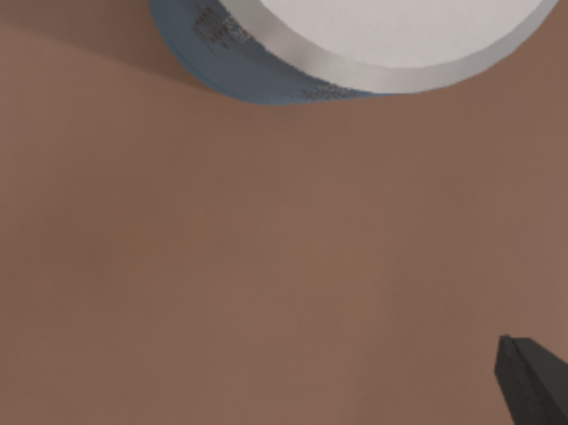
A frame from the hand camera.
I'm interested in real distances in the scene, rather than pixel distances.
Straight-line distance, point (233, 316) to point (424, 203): 7.3 centimetres.
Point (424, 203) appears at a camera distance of 24.0 centimetres.
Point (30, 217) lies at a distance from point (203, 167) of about 5.3 centimetres.
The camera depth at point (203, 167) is 22.3 centimetres.
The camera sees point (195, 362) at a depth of 23.0 centimetres.
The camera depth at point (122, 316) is 22.3 centimetres.
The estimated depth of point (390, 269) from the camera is 24.1 centimetres.
